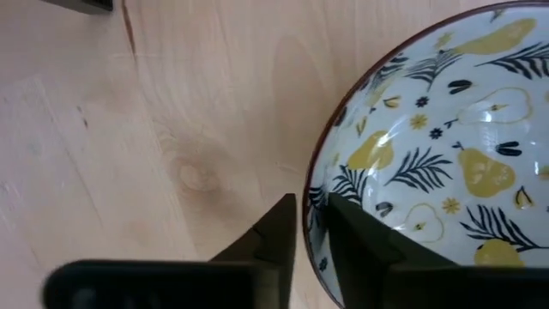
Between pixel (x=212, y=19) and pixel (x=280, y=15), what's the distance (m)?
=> The straight-line distance between pixel (x=212, y=19) and pixel (x=280, y=15) is 0.032 meters.
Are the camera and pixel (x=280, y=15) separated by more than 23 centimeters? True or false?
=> false
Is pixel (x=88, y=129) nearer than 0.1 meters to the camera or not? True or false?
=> false
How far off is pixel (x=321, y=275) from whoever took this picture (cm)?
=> The camera is separated from pixel (x=321, y=275) by 9.6 centimeters.
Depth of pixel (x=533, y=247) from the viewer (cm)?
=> The range from the camera to pixel (x=533, y=247) is 11.8 centimeters.
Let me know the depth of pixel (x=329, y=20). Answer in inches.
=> The distance from the camera to pixel (x=329, y=20) is 5.2 inches.
